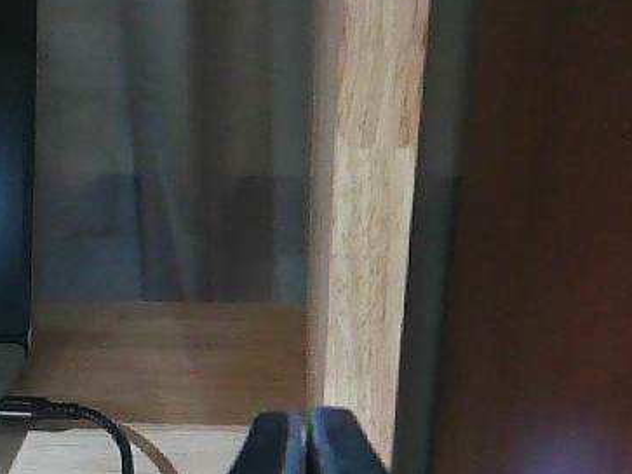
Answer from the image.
Pixel (x=477, y=257): less than 29 centimeters from camera?
A: Yes B: No
Answer:
B
Tell me the distance between the camera and pixel (x=107, y=427).
A: 21.6 centimeters B: 38.6 centimeters
Answer:
B
From this vantage point, how far off is pixel (x=437, y=403)?
A: 71.5 centimeters B: 44.6 centimeters
Answer:
A
From where this photo was taken, how far away is pixel (x=6, y=323)?
A: 75.8 centimeters B: 46.0 centimeters
Answer:
B
Between pixel (x=356, y=53) and pixel (x=486, y=295), which is further from where the shot was taken?
A: pixel (x=356, y=53) B: pixel (x=486, y=295)
Answer:
B
Pixel (x=60, y=379) is how far from the camera?
A: 5.1 centimeters B: 10.4 centimeters C: 21.0 centimeters D: 42.5 centimeters
Answer:
D
